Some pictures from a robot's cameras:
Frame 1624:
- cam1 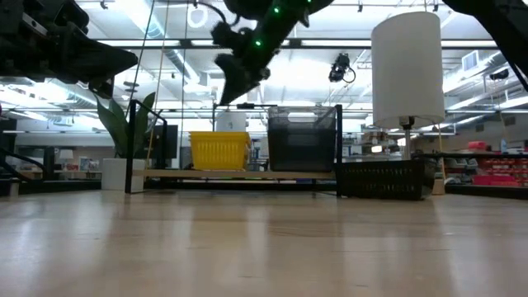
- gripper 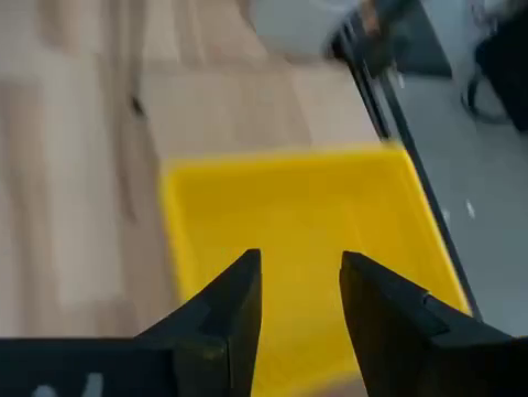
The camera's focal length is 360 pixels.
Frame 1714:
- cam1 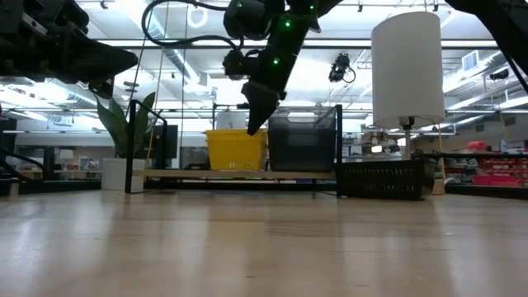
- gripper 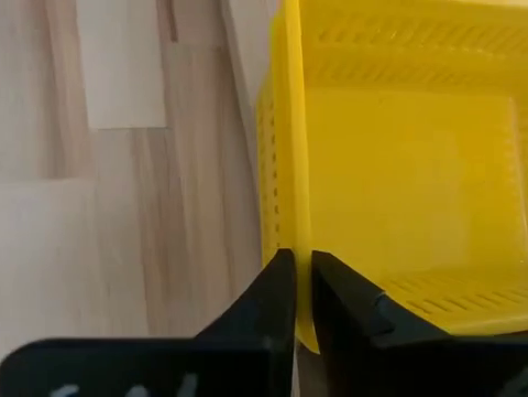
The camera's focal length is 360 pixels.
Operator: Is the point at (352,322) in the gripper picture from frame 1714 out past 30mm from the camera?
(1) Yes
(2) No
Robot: (1)
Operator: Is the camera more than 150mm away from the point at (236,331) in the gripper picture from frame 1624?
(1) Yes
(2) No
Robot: (2)
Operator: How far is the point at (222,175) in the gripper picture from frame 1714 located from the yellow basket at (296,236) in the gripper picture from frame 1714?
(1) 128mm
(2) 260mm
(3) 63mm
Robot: (1)
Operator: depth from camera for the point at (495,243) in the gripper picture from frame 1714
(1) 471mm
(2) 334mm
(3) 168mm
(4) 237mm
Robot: (4)
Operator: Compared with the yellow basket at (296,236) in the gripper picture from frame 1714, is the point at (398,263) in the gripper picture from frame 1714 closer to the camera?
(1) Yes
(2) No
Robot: (2)
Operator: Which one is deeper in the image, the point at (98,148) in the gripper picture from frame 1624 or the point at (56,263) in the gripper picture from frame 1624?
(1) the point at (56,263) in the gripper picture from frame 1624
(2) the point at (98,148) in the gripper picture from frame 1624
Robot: (2)
